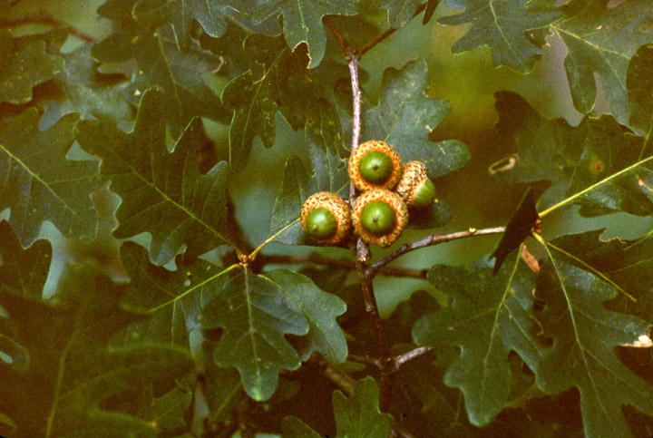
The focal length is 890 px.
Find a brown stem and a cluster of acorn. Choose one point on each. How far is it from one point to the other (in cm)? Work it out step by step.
Brown stem: at (433, 242), depth ≈ 26.8 cm
Cluster of acorn: at (373, 199), depth ≈ 26.7 cm
Offset across the image ≈ 2.2 cm
Depth offset = 26.8 - 26.7 = 0.1 cm
Total distance = sqrt(offset across the image^2 + depth offset^2) = sqrt(2.2^2 + 0.1^2) = 2.2 cm
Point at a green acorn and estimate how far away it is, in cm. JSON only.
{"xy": [379, 217], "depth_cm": 26.2}
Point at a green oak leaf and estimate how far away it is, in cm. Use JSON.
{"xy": [161, 181], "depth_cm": 26.4}
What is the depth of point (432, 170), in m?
0.286
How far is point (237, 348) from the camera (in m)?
0.252
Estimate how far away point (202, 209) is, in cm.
27.5
